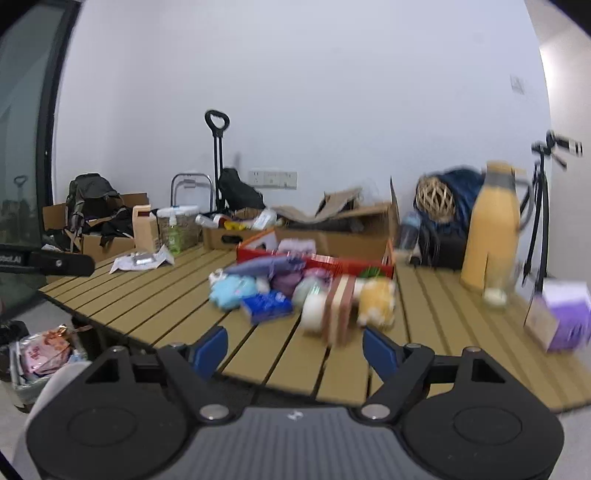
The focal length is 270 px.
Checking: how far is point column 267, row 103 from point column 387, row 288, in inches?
Just about 46.1 in.
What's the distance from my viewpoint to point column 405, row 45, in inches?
That's 36.2 in.
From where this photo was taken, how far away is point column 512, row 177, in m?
0.457 m.
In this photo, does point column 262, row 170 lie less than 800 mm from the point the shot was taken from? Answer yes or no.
no
